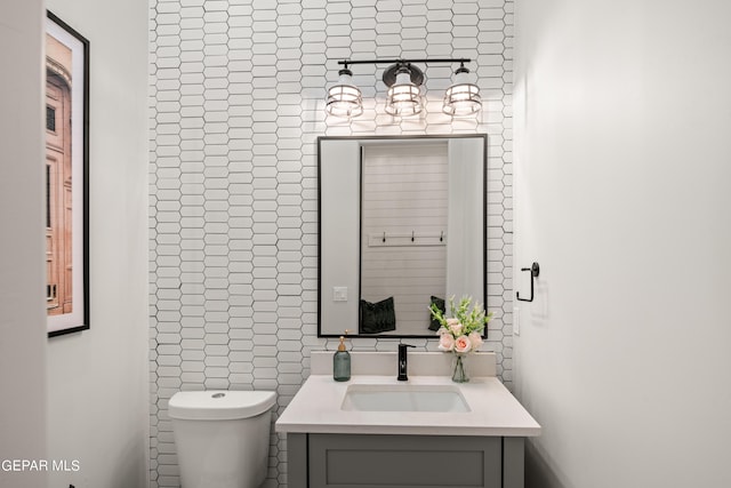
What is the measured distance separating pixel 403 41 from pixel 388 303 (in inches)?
47.1

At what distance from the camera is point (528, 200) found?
6.05 ft

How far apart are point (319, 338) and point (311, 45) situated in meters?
1.36

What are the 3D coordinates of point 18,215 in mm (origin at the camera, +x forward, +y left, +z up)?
(282, 214, 18)

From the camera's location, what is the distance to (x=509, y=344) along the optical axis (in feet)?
6.73

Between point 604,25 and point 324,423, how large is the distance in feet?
4.58

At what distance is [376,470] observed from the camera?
147cm

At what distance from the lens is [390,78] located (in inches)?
77.7

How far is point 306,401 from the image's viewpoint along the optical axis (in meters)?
1.67

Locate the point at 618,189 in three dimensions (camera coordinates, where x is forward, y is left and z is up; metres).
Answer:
(1.12, -0.62, 0.13)

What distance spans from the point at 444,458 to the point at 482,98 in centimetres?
150

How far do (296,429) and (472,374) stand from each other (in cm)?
90

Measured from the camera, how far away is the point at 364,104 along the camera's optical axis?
2.09 metres

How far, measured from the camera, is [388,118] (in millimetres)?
2084

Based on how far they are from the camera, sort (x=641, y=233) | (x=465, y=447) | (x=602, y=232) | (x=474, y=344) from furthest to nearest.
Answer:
(x=474, y=344) > (x=465, y=447) > (x=602, y=232) > (x=641, y=233)

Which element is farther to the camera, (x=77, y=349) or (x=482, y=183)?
(x=482, y=183)

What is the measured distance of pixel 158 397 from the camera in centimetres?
212

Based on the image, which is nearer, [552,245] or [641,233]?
[641,233]

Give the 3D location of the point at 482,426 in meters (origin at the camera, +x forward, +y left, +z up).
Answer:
(1.43, -0.37, -0.57)

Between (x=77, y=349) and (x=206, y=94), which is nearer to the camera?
(x=77, y=349)

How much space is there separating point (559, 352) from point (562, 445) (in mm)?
294

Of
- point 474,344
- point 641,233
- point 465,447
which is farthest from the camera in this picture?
point 474,344

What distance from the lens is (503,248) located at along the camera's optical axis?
6.75 ft
